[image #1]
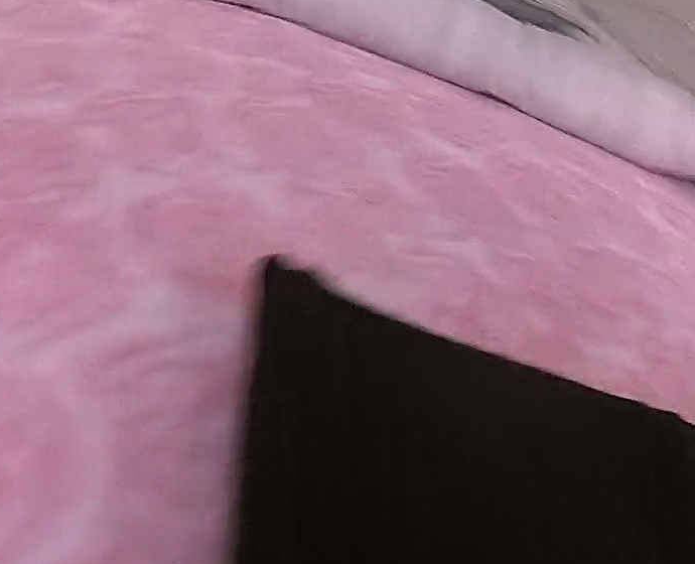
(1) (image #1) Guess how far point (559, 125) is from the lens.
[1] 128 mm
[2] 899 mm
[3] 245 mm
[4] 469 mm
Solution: [2]
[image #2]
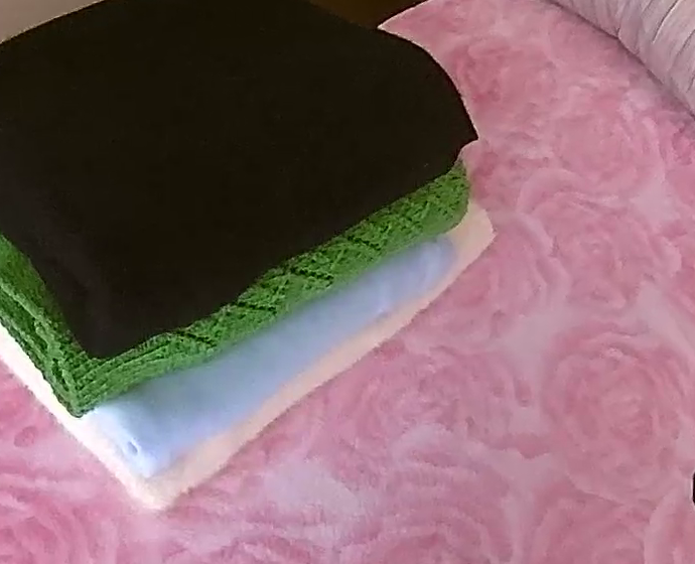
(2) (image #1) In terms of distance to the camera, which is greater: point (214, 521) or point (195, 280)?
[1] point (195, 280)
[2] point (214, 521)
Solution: [1]
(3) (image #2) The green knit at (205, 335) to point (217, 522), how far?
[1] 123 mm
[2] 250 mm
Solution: [1]
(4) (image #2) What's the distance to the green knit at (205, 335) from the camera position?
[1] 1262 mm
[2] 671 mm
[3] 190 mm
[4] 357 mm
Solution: [4]
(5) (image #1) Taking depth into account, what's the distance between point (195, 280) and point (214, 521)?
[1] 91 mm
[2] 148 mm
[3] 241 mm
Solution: [2]
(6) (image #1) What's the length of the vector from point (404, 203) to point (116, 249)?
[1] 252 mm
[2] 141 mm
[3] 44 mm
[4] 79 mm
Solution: [1]
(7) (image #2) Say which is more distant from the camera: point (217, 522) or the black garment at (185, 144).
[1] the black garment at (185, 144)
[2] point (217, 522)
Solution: [2]
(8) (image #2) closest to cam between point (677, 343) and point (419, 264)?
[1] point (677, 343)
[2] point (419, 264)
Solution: [2]
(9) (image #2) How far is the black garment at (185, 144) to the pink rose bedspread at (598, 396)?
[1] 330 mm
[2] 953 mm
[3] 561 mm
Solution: [1]
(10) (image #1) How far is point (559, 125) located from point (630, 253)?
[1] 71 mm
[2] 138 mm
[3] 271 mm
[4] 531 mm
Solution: [3]
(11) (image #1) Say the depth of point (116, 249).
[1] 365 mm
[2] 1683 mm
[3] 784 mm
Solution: [1]
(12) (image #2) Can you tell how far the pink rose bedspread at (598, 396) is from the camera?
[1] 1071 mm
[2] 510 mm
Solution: [2]
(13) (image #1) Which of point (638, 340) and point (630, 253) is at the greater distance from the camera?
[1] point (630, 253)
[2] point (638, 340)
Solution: [1]
